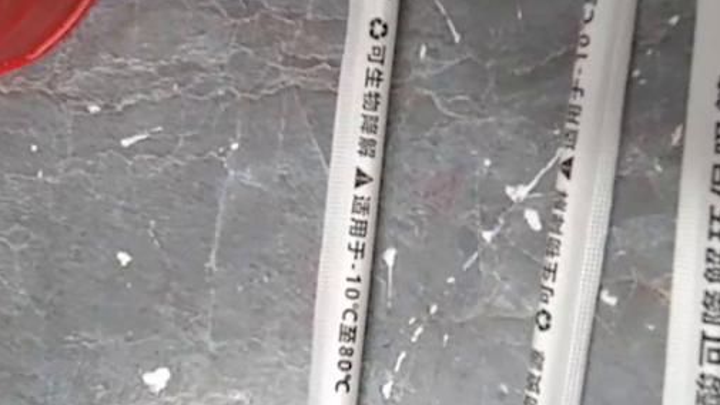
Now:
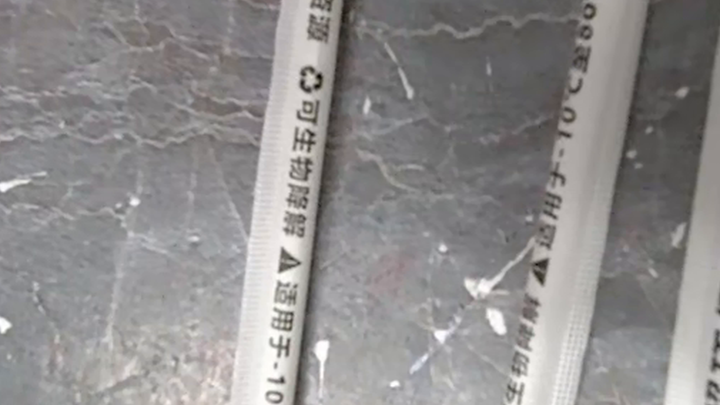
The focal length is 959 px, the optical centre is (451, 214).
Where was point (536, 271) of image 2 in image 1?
[564, 170]
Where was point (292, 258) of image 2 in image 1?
[365, 175]
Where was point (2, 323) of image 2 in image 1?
[123, 257]
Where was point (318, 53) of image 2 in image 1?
[384, 7]
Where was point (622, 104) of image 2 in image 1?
[626, 32]
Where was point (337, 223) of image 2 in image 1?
[400, 149]
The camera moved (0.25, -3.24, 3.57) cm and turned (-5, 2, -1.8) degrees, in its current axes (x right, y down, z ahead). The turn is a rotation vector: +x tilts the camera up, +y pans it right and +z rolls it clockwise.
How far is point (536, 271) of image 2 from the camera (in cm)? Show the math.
Match in image 1: (564, 170)
Lens distortion: small
Corrected for the turn = (564, 170) rotated by (5, -2, 1.8) degrees = (534, 89)
Disparity in y = 89 - 271 = -182 px
Pixels from centre = 89 - 214 = -125 px
Depth = (focal length * move down - pixels from centre * move ahead) / disparity = (959 * (-3.24) - (-125) * 3.57) / (-182) = (-3107.16 - (-446.25)) / (-182) = -2660.91 / (-182) = 14.6 cm
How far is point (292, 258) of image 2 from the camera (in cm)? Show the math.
Match in image 1: (365, 175)
Lens distortion: small
Corrected for the turn = (365, 175) rotated by (5, -2, 1.8) degrees = (333, 87)
Disparity in y = 87 - 258 = -171 px
Pixels from centre = 87 - 214 = -127 px
Depth = (focal length * move down - pixels from centre * move ahead) / disparity = (959 * (-3.24) - (-127) * 3.57) / (-171) = (-3107.16 - (-453.39)) / (-171) = -2653.77 / (-171) = 15.5 cm
